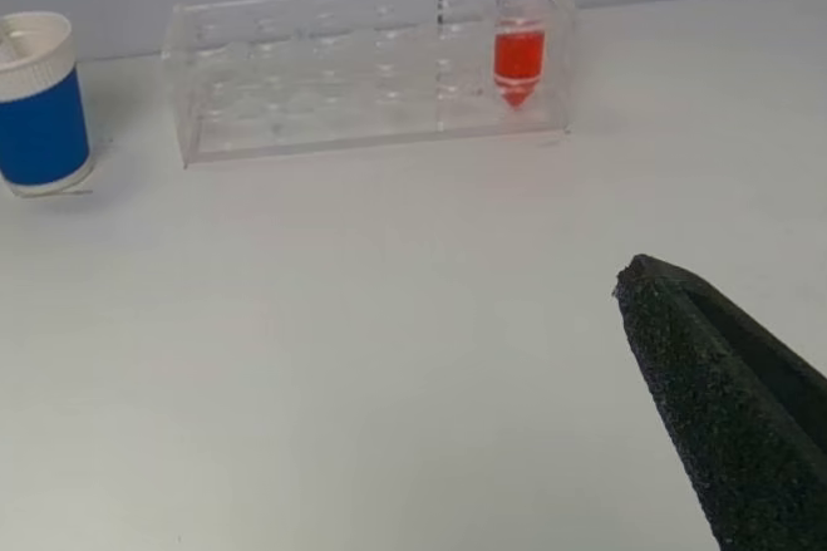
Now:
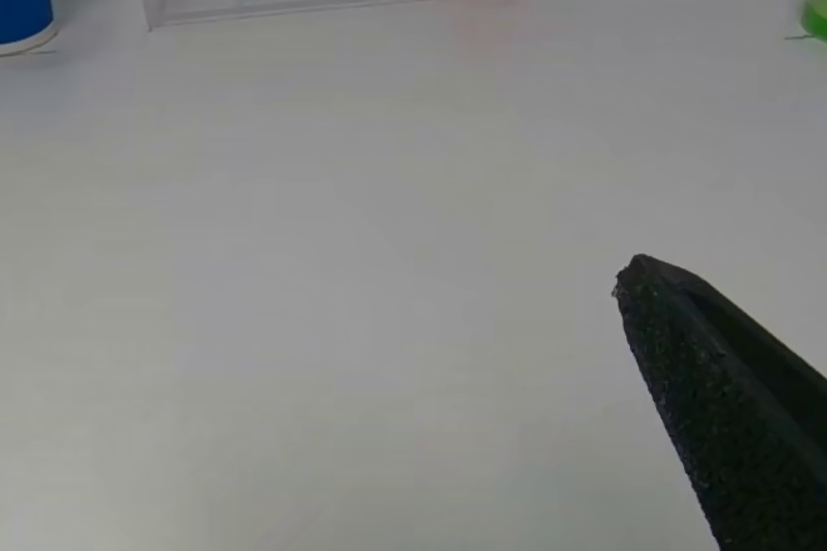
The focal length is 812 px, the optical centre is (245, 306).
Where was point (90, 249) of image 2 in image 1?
[132, 445]
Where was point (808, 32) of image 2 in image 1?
out of view
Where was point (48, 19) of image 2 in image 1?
[84, 155]
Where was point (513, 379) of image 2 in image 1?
out of view
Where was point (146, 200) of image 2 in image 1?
[187, 384]
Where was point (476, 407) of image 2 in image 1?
out of view
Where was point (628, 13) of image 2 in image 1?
[674, 160]
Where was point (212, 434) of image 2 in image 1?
out of view
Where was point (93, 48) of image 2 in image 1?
[130, 187]
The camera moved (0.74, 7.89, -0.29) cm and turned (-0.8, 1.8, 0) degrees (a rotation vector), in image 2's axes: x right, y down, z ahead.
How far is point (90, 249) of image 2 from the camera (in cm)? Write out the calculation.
Match in image 1: (132, 445)
Lens distortion: small
Without the rotation = (132, 445) rotated by (0.8, -1.8, 0) degrees = (106, 434)
Shift in y = 434 - 249 = 185 px
Pixels from centre = 434 - 306 = 128 px
Depth = (focal length * move down - pixels from centre * move ahead) / shift = (812 * 7.89 - 128 * (-0.29)) / 185 = (6406.68 - (-37.12)) / 185 = 6443.8 / 185 = 34.8 cm
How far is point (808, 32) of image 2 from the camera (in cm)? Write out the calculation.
Match in image 1: out of view, so can't triangulate
Depth ≈ 41.2 cm
